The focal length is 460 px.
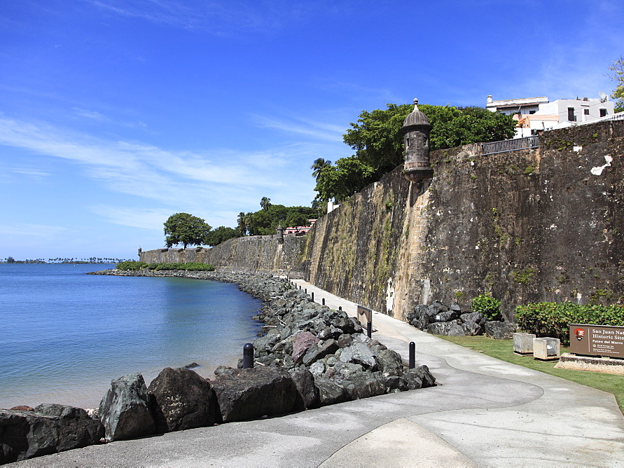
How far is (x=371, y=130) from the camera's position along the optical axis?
123 feet

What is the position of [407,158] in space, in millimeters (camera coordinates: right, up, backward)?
(4484, 3544, -21513)

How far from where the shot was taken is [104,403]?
678 centimetres

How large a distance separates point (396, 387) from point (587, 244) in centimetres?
1135

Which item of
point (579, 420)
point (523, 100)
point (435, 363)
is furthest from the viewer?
point (523, 100)

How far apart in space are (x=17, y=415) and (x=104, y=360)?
15.3m

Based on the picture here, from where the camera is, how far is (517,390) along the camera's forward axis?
32.2 feet

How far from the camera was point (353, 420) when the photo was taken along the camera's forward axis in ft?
25.5

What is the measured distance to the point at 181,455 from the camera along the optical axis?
5995 millimetres

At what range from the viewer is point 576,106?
53221 millimetres

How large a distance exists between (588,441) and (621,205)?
1281cm

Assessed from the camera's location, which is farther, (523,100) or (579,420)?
(523,100)

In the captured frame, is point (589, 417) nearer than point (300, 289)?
Yes

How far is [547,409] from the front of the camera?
8421 millimetres

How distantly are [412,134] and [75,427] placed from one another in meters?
18.5

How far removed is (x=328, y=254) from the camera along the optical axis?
43276 millimetres

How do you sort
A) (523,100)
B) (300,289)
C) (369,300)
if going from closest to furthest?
(369,300)
(300,289)
(523,100)

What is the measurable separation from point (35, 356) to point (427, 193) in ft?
63.9

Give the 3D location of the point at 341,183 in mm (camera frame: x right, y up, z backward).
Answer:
(3158, 5445, -49019)

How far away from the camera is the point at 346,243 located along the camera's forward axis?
3633cm

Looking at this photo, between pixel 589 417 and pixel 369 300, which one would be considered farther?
pixel 369 300

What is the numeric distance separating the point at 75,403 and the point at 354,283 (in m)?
20.9

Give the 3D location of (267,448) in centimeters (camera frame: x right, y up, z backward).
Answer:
(-62, -296, -632)
